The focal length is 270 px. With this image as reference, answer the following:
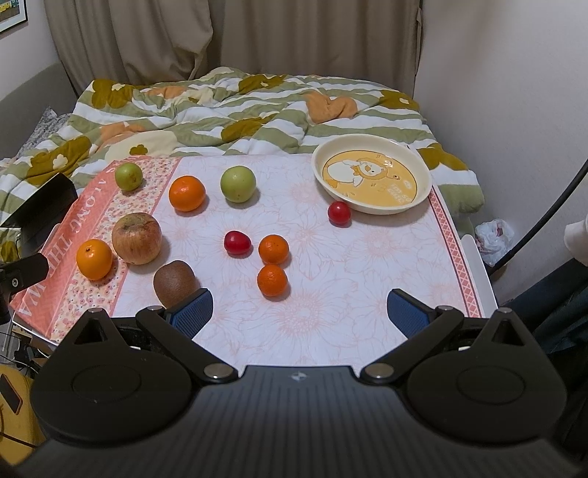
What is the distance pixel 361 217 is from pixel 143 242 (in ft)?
0.993

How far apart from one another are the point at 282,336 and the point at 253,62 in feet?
4.990

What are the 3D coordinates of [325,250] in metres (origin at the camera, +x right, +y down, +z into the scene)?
(0.035, 0.028, 0.360)

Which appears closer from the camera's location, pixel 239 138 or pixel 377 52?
pixel 239 138

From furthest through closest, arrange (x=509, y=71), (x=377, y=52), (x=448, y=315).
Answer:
(x=377, y=52), (x=509, y=71), (x=448, y=315)

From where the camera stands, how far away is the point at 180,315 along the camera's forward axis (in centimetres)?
9.9

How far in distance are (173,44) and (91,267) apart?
1.358 meters

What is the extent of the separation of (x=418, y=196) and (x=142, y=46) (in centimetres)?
154.8

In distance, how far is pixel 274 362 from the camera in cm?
26.4

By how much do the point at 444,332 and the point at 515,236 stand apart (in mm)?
870

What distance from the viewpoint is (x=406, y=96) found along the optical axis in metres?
1.149

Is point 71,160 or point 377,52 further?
point 377,52

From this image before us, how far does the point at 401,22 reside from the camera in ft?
3.559

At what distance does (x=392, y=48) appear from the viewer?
4.043 feet

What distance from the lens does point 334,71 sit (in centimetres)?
138.2

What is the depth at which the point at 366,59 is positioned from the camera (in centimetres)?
132.8

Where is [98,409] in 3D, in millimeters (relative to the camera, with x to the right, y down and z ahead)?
(-41, 37, 35)

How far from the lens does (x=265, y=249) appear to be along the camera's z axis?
1.081 ft

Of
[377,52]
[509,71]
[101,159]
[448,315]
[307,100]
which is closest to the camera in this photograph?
[448,315]

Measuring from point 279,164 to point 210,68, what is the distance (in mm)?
1245

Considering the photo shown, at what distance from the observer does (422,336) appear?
0.071 m

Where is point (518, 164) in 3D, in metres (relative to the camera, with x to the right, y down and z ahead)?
(0.681, -0.199, 0.628)

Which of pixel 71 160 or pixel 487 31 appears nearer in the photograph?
pixel 487 31
